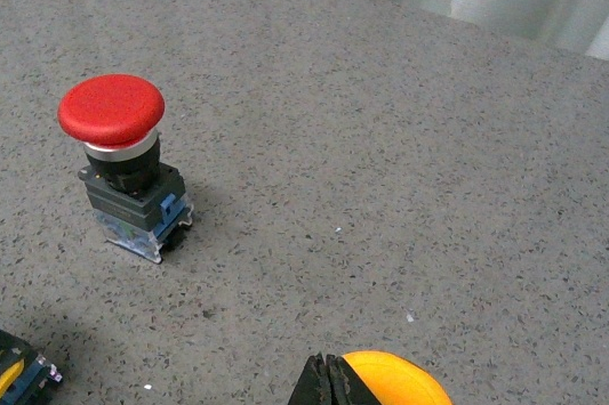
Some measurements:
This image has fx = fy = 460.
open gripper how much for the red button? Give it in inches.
1.5

